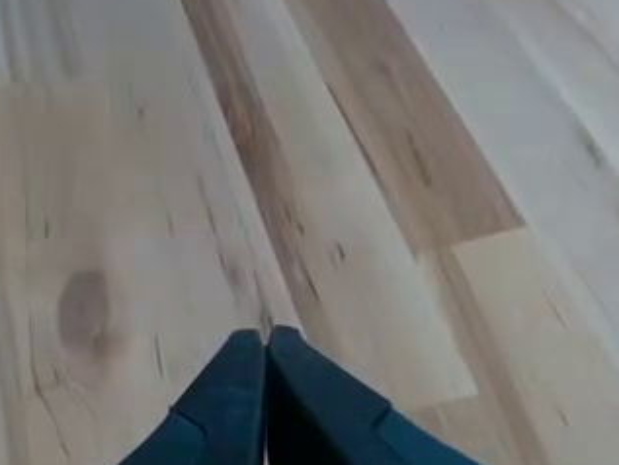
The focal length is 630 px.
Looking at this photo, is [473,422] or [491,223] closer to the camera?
[473,422]

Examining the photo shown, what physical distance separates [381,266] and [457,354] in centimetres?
3.7

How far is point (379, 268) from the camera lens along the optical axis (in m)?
0.216

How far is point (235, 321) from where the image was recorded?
20.0cm

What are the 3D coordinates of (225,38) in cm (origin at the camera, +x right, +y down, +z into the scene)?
(-3.6, -8.3, 26.9)

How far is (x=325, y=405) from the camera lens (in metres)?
0.075

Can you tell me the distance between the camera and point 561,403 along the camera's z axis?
0.199m

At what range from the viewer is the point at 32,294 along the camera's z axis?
0.195m

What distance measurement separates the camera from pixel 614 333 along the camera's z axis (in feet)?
0.702

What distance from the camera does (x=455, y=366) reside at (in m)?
0.201

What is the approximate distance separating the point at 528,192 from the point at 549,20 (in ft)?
0.319

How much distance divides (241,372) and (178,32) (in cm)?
21.8

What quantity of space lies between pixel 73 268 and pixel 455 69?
0.173 meters

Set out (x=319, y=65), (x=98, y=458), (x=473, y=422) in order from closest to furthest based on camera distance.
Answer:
1. (x=98, y=458)
2. (x=473, y=422)
3. (x=319, y=65)

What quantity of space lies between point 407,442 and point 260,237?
0.505ft

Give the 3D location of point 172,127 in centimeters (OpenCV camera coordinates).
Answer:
(-5.3, -4.0, 23.9)

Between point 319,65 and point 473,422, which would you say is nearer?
point 473,422

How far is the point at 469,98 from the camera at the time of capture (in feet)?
0.863

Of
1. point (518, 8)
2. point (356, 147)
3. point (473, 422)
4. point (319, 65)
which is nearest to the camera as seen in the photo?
point (473, 422)

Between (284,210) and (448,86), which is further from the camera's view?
(448,86)

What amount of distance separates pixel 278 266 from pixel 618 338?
0.353 feet

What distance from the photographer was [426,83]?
0.266 m

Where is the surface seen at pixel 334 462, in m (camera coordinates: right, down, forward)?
(0.002, 0.023, 0.065)
